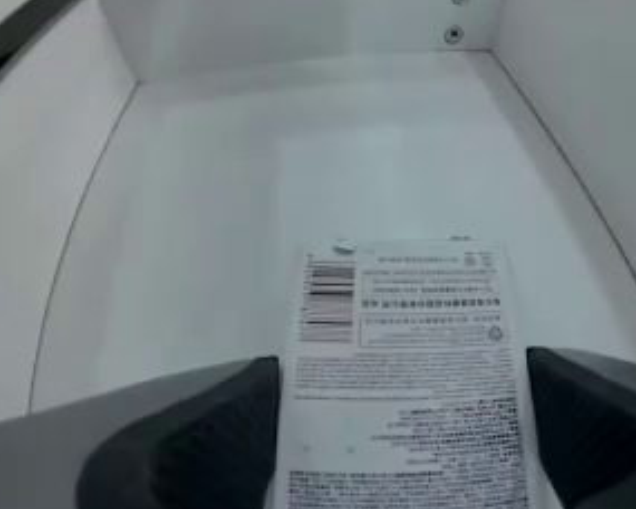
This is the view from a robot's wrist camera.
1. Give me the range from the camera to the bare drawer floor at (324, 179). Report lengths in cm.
about 17 cm
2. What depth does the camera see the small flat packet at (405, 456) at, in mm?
about 80 mm
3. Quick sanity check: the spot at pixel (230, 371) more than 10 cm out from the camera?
no
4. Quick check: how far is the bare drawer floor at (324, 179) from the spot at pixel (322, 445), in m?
about 0.12 m
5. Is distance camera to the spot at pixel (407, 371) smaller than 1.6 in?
no
